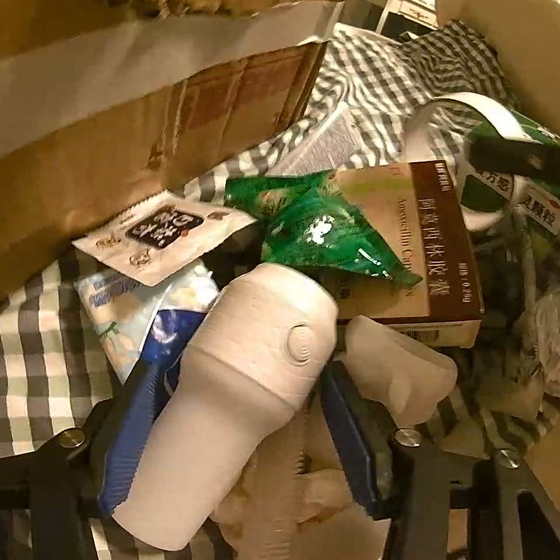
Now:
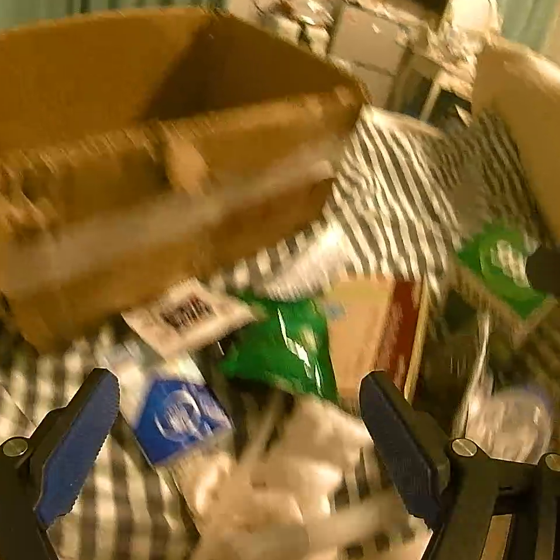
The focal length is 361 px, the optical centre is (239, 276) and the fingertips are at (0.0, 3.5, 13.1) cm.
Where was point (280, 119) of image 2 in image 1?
out of view
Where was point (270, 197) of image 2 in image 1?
[254, 63]
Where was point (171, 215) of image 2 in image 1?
[123, 58]
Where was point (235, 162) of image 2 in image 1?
out of view
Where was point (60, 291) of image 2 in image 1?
out of view
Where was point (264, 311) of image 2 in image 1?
[280, 194]
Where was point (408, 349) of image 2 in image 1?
[461, 238]
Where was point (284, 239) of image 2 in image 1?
[267, 140]
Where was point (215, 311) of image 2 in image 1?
[203, 216]
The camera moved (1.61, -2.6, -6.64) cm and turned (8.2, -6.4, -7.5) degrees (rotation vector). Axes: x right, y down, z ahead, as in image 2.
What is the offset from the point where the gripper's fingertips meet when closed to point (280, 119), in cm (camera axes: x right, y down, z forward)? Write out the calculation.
Same point in image 1: out of view, so can't triangulate
Depth ≈ 16.2 cm
Right of the camera ≈ 2.0 cm
Down from the camera ≈ -7.6 cm
From the fingertips = (right, down, depth) - fingertips = (2.0, -7.6, 16.2) - (0.0, 3.5, 13.1) = (2.0, -11.1, 3.1) cm
Would closing now pinch that exact spot? no
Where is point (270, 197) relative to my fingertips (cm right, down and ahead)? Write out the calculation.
Same point in image 1: (254, 63)
Lens distortion: too large to triangulate
Depth ≈ 22.6 cm
Right of the camera ≈ 2.0 cm
Down from the camera ≈ -5.1 cm
From the fingertips = (right, down, depth) - fingertips = (2.0, -5.1, 22.6) - (0.0, 3.5, 13.1) = (2.0, -8.6, 9.5) cm
Would closing now pinch that exact spot? no
